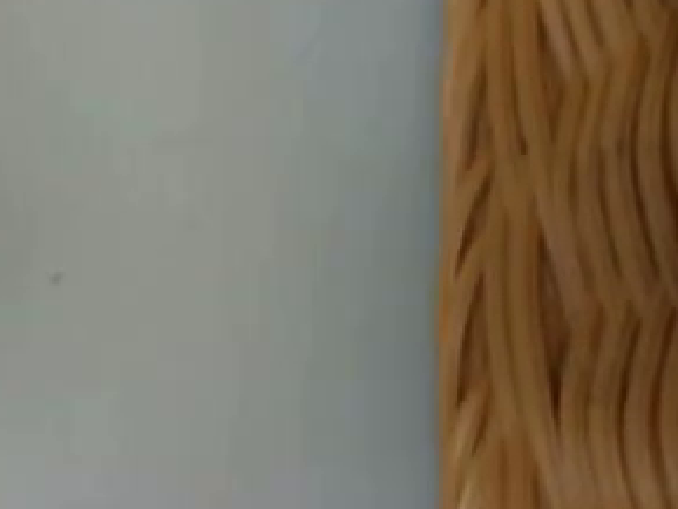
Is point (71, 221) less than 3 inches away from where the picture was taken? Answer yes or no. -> no
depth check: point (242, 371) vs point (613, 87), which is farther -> point (242, 371)
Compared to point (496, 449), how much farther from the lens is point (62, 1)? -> approx. 1.1 inches
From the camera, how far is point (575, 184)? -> approx. 4.8 inches
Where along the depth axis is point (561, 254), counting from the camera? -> approx. 4.8 inches
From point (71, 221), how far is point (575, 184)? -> approx. 2.2 inches
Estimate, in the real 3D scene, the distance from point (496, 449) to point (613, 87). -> approx. 1.3 inches
